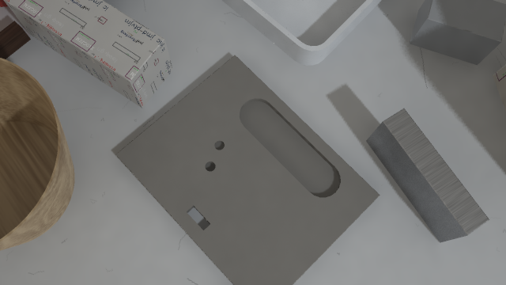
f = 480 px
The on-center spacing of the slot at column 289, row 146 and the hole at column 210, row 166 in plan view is 71 mm.
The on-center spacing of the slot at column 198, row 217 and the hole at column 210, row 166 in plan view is 45 mm.
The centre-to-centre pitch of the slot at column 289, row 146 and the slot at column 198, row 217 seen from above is 99 mm.
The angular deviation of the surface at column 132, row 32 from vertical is 90 degrees.
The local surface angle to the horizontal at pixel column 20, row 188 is 0 degrees.
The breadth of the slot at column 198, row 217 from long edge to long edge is 8 mm.
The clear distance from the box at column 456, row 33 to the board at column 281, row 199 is 134 mm.
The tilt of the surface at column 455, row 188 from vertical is 90 degrees.
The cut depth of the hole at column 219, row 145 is 4 mm.
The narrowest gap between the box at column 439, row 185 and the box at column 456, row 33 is 93 mm.
